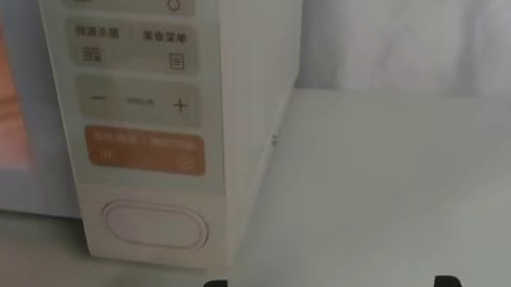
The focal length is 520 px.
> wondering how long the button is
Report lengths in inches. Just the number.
2.2
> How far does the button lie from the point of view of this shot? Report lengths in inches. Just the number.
10.6
